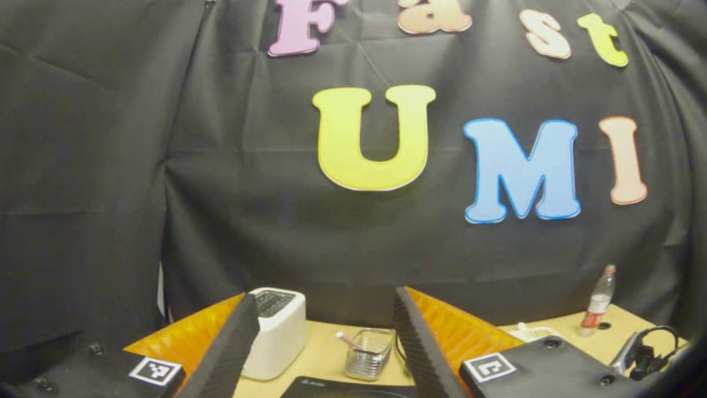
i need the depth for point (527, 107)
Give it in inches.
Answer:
The camera is 28.8 in from point (527, 107).
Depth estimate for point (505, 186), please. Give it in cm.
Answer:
Maybe 72.5 cm.
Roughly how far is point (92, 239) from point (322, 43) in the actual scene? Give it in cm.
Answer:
Roughly 98.5 cm in a straight line.
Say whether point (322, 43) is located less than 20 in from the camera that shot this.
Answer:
no
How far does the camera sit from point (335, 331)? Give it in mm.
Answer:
Depth: 741 mm.
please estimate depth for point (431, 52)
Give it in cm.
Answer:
It's roughly 79.2 cm from the lens.
